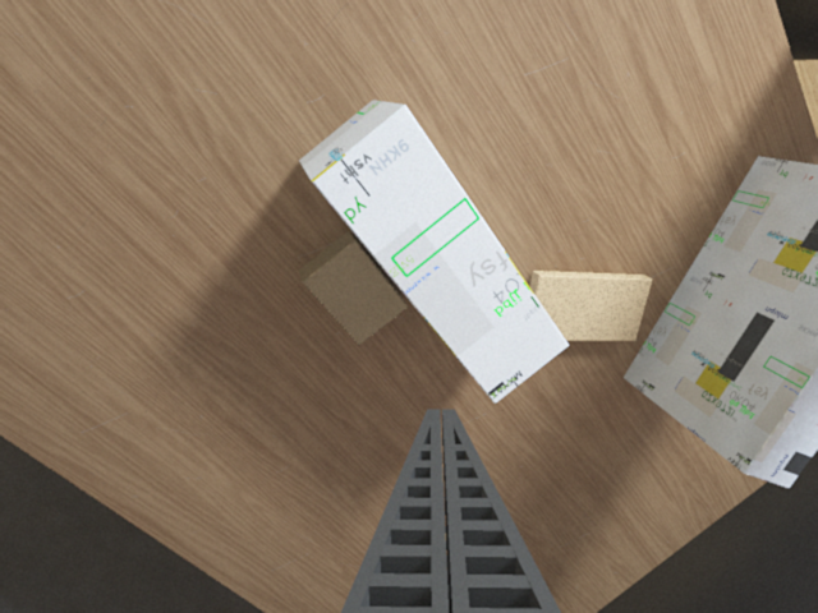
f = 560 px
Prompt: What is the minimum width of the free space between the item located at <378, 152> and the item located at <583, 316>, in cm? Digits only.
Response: 1.0

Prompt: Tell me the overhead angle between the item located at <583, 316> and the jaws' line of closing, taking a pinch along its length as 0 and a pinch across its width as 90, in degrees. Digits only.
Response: 8

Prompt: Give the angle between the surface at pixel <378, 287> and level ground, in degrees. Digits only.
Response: 0

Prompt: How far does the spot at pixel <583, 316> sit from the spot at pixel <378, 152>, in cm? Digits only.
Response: 22.2

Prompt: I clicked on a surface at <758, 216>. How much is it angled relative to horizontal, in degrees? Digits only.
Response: 90

